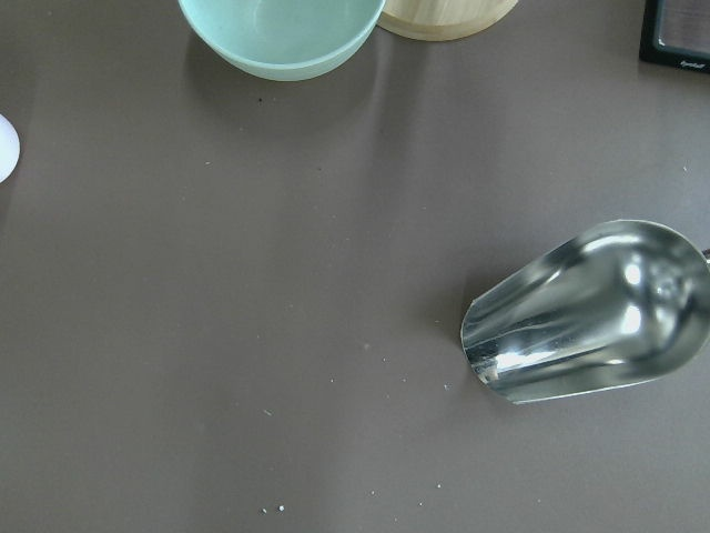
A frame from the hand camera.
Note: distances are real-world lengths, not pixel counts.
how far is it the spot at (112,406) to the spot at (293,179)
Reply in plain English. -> Measured point to point, the spot at (112,406) and the spot at (293,179) are 0.194 m apart.
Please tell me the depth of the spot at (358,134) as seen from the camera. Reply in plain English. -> The distance from the camera to the spot at (358,134) is 0.361 m.
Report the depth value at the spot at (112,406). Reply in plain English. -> The depth of the spot at (112,406) is 0.339 m.
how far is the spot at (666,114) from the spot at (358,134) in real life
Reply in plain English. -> Straight-line distance, the spot at (358,134) to the spot at (666,114): 0.218 m.
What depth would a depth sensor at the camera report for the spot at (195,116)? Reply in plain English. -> Relative to the camera, the spot at (195,116) sits at a depth of 0.363 m.
